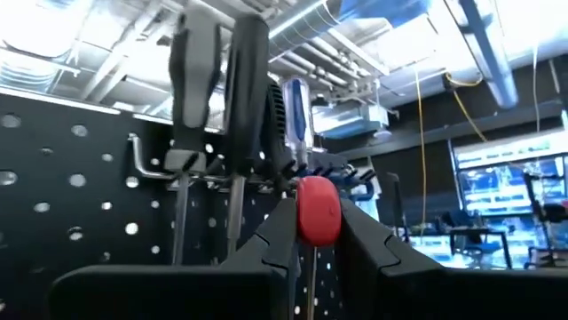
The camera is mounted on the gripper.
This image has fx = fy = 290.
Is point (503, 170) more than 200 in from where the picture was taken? no
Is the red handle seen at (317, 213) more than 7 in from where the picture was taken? no
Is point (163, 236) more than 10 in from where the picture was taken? no
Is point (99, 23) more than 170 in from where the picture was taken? no
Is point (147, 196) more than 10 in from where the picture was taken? no
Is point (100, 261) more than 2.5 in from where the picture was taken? yes
